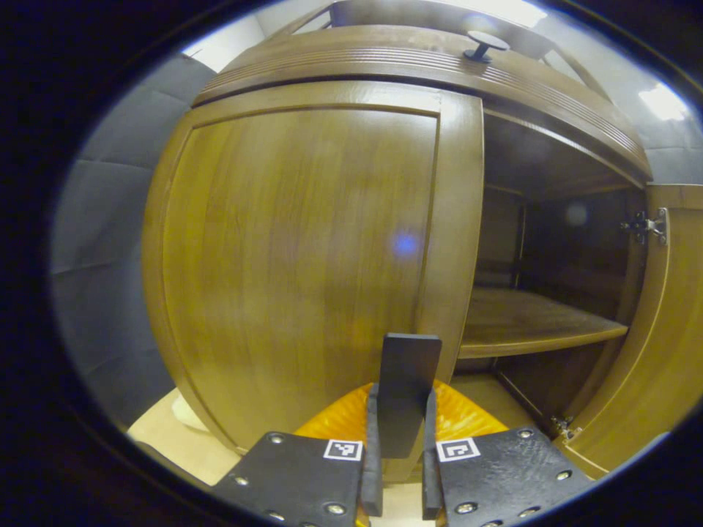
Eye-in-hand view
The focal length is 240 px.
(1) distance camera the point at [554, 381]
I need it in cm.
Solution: Approximately 27.9 centimeters.
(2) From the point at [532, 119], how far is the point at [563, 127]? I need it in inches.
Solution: Around 1.6 inches.
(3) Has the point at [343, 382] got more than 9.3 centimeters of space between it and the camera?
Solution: yes
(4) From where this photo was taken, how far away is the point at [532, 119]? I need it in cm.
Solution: 12.6 centimeters.
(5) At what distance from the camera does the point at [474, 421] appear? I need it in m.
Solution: It's roughly 0.070 meters from the lens.
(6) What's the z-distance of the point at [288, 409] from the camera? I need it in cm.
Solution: The camera is 16.7 centimeters from the point at [288, 409].
